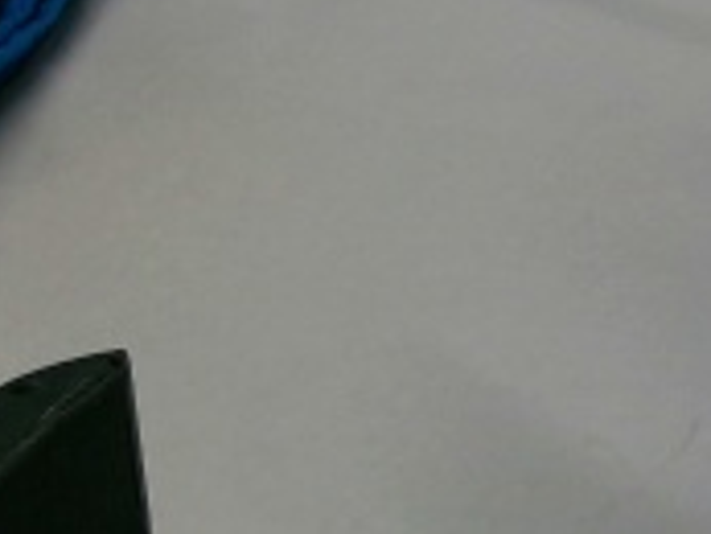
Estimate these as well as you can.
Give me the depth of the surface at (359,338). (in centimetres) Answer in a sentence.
The depth of the surface at (359,338) is 17.3 centimetres.
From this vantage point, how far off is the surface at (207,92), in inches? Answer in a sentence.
The surface at (207,92) is at a depth of 9.5 inches.
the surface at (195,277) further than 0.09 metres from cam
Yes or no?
Yes.
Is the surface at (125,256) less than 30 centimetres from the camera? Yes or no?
Yes.
